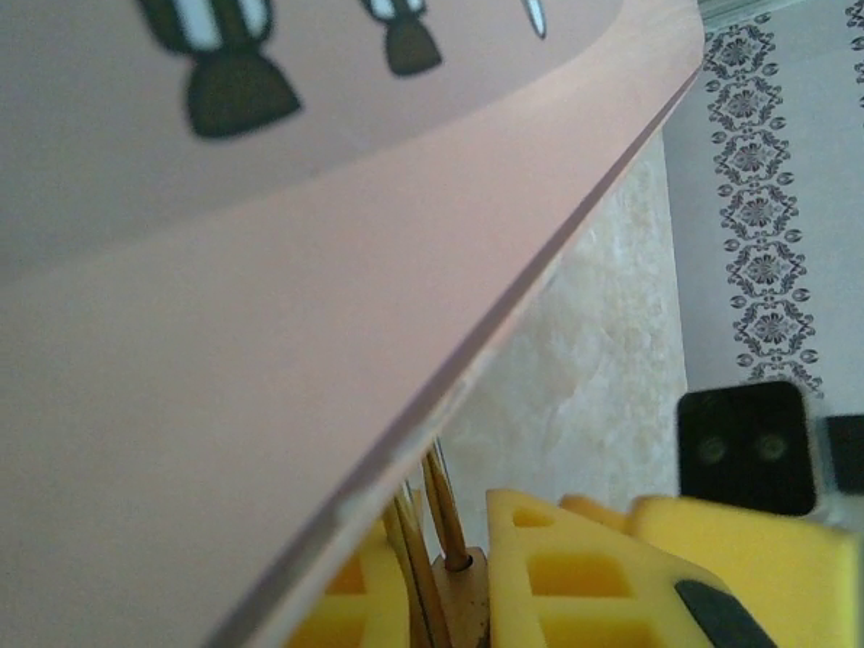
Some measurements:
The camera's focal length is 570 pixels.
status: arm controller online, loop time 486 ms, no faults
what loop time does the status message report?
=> 486 ms
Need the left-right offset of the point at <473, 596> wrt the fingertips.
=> Probably 0.2 cm right.
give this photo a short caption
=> yellow gripper beside a pale panel
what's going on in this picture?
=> a close-up wrist camera view shows yellow gripper parts next to a big pale panel with dark printed shapes, with a marbled surface and a patterned border behind.
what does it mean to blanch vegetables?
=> boil them briefly, then chill in ice water
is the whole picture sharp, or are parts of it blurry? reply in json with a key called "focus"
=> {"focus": "partly blurry"}
